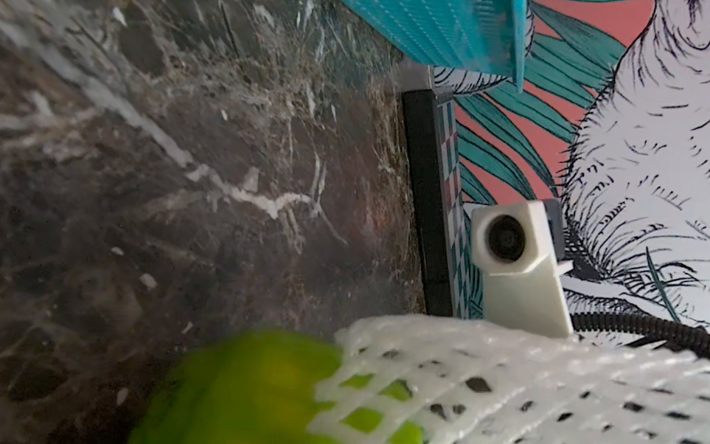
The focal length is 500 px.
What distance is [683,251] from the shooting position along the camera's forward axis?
1.925 ft

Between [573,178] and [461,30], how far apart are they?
0.407 meters

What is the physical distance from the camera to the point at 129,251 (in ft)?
0.468

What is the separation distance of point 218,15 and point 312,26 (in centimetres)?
8.7

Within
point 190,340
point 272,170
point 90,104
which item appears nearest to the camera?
point 90,104

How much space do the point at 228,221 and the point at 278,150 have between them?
0.050 m

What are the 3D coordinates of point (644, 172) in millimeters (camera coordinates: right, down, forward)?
(380, -63, 607)

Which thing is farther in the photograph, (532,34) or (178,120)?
(532,34)

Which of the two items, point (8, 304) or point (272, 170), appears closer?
point (8, 304)

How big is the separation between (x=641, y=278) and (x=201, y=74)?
2.011ft

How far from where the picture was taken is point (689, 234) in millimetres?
585

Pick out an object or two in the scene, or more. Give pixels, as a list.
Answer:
- foam net [555, 428]

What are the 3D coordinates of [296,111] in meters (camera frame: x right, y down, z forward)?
(-0.025, -0.047, 0.248)

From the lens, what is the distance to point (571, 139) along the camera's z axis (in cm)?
64.2

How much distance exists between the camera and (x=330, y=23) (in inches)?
11.84

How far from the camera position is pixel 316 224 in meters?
0.256

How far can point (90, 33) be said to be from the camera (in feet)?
0.460

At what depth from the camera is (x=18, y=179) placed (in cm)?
11.8
